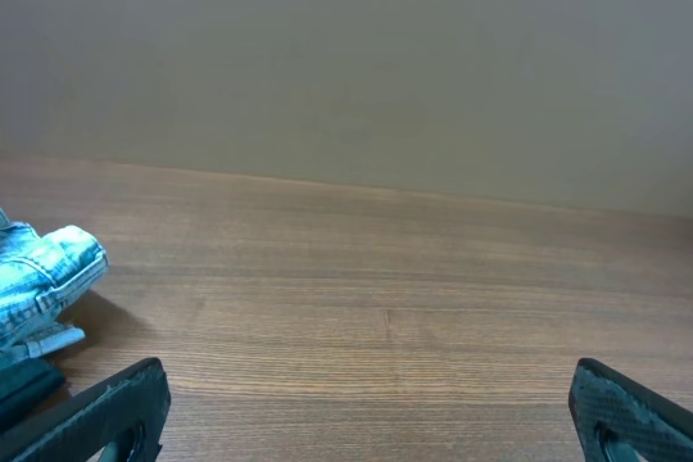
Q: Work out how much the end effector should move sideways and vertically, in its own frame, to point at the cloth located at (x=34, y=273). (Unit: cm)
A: 21.2 cm to the left and 6.5 cm down.
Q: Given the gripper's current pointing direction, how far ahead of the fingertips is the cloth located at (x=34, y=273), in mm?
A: 149 mm.
